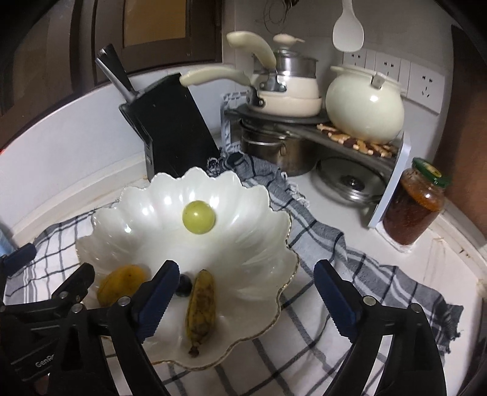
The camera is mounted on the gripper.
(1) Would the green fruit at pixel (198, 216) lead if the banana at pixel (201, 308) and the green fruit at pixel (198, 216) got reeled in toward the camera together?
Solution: No
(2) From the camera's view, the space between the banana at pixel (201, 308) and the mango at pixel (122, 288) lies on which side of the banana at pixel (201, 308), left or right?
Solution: Left
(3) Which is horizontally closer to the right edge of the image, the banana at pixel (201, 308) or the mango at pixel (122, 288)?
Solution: The banana
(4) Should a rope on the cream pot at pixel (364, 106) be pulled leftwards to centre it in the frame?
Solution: Yes
